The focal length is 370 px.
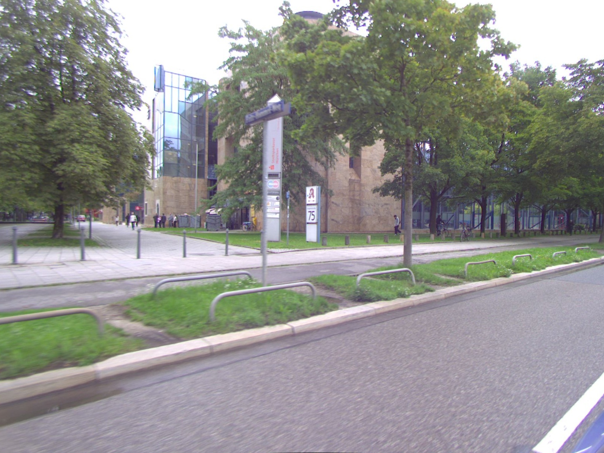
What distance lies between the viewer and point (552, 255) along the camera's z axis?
1389 cm

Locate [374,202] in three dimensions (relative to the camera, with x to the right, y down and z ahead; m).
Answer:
(7.25, -2.34, 36.97)

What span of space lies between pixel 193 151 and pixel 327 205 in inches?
903

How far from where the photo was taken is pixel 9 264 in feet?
30.5

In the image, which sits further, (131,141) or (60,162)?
(131,141)

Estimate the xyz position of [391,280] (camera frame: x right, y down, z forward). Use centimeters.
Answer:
(194, 111, 801)

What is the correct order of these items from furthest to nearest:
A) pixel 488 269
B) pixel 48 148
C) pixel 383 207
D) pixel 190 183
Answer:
pixel 190 183 → pixel 383 207 → pixel 48 148 → pixel 488 269

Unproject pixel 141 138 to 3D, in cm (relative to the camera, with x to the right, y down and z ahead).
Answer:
(-851, -452, 2026)

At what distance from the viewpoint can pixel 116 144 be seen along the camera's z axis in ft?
56.5

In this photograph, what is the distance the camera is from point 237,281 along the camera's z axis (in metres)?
6.89

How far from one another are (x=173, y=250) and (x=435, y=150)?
17.3 meters

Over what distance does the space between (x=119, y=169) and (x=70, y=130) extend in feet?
10.3

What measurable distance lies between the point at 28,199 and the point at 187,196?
3150 cm

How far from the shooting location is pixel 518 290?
8241mm

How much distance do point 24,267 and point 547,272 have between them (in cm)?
1423

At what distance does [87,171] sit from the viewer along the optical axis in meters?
15.7

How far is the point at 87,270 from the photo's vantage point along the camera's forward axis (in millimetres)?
8867

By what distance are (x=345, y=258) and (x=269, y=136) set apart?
6.74 m

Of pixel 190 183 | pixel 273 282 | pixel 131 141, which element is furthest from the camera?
pixel 190 183

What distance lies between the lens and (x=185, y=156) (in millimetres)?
48281

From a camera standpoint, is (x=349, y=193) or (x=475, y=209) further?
(x=475, y=209)

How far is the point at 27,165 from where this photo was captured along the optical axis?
15828 millimetres
